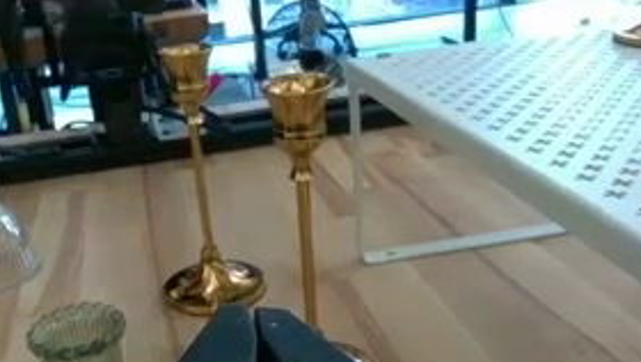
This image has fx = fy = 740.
**Estimate the distance from the camera to the spot at x=580, y=216.**
24.7 cm

**How far is the spot at x=223, y=147 from me, looking through this camera?**
77.3 cm

**Depth estimate for the spot at x=92, y=152, please.**
72.6 cm

**From this vantage point, how far off is the spot at x=145, y=356?**
41.2 cm

